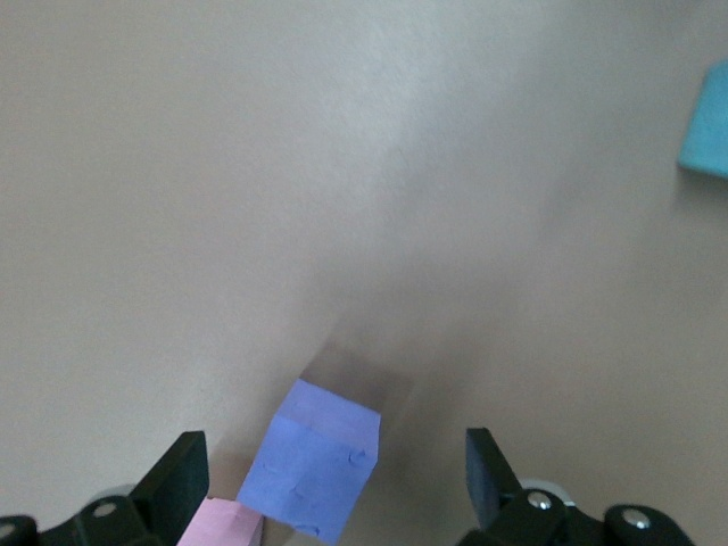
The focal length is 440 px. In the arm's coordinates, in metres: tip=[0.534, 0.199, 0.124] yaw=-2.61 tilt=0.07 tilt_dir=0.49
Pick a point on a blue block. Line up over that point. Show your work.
Blue block: at (316, 455)
Going straight down, the gripper lands at: (362, 342)
Offset right in the picture ≈ -0.022 m
Offset up in the picture ≈ -0.047 m
Picture right, in the arm's axes = (cos(yaw), sin(yaw)) = (cos(-2.61), sin(-2.61)) = (-0.862, -0.507)
Picture up, in the arm's axes = (-sin(yaw), cos(yaw)) = (0.507, -0.862)
Move = offset right × picture right + offset up × picture up = -0.022 × (-0.862, -0.507) + (-0.047) × (0.507, -0.862) = (-0.005, 0.052) m
Goal = tip + move = (0.534, 0.199) + (-0.005, 0.052) = (0.529, 0.251) m
Distance to move = √((-0.005)² + 0.052²) = 0.052 m
Lined up already (within 0.02 m)? 0.052 ≥ 0.02, so no
